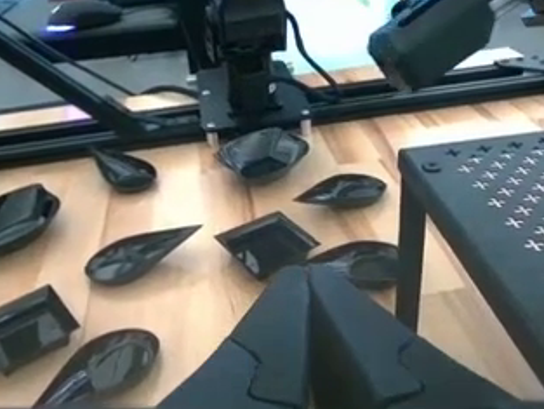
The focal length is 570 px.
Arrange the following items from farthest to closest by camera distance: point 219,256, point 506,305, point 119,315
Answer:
point 219,256 → point 119,315 → point 506,305

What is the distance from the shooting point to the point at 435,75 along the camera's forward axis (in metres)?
0.182

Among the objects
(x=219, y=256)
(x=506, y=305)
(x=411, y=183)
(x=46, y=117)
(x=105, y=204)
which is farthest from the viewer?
(x=46, y=117)

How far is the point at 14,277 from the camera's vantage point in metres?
0.453

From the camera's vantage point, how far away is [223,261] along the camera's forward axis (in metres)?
0.449

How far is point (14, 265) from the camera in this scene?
468 millimetres

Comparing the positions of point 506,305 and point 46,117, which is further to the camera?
point 46,117

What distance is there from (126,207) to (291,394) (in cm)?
49.0

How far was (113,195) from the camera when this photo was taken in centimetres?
55.5

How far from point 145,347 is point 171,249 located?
103 millimetres

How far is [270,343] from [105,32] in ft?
3.032

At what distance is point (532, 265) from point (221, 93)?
527mm

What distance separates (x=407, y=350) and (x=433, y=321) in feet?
1.060

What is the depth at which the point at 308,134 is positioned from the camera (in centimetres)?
62.9

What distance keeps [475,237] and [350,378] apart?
16.6 centimetres

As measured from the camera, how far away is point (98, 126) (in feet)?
2.149

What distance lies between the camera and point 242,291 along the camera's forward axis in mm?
416

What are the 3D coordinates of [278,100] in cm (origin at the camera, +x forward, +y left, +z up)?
(65.2, -0.7, 12.1)

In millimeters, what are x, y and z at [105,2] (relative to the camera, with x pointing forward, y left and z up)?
(948, 286, 345)

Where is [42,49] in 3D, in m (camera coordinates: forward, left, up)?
(0.623, 0.259, 0.174)

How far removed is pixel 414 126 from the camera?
63.2 centimetres

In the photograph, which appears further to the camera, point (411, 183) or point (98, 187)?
point (98, 187)
